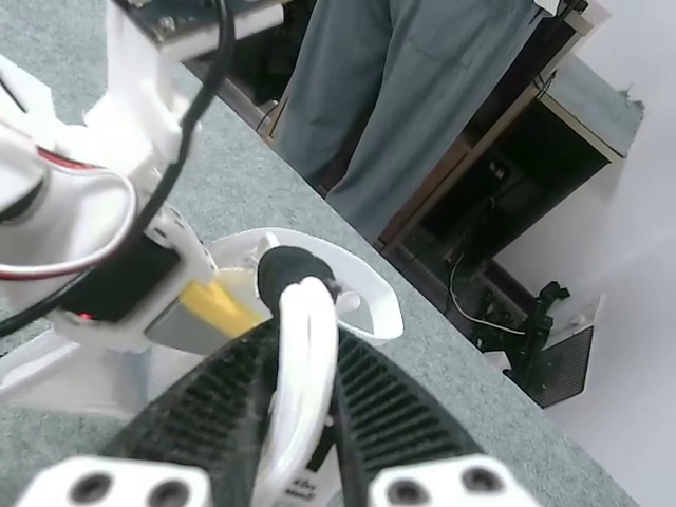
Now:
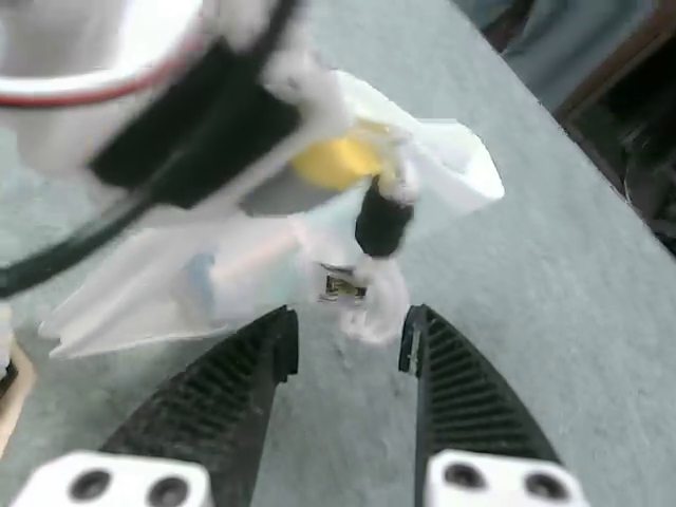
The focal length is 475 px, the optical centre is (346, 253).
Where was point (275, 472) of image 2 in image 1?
out of view
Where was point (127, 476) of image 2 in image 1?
on the gripper
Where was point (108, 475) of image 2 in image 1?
on the gripper
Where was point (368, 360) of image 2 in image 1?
hidden
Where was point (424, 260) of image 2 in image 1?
hidden
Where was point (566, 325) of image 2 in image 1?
hidden
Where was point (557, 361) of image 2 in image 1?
hidden
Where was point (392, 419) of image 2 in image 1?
out of view
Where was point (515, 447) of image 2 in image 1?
on the gripper
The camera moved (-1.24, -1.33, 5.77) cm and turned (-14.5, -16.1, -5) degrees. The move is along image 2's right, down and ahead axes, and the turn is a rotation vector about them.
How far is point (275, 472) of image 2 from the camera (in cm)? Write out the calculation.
Same point in image 1: out of view, so can't triangulate
Depth ≈ 28.6 cm
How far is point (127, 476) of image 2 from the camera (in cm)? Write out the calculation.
Same point in image 1: it moves with the camera, so can't triangulate
Depth ≈ 7.1 cm
